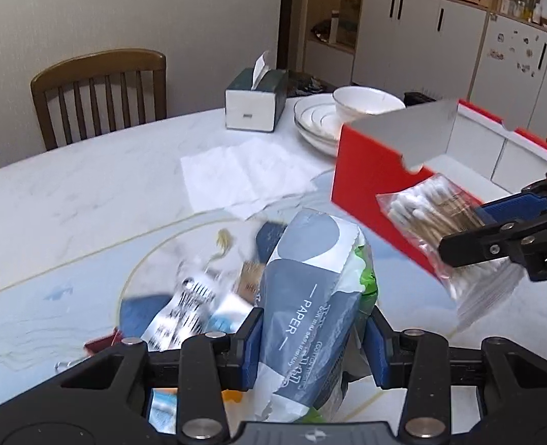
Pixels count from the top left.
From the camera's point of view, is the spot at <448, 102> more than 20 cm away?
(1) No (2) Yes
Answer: 2
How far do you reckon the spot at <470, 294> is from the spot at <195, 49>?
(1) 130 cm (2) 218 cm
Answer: 1
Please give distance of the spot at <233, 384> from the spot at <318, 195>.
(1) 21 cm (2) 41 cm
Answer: 2
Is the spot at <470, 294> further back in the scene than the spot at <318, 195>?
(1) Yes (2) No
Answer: 2
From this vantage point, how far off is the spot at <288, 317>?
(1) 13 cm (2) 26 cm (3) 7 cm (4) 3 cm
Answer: 1
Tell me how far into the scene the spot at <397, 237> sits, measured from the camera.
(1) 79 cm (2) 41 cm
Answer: 2
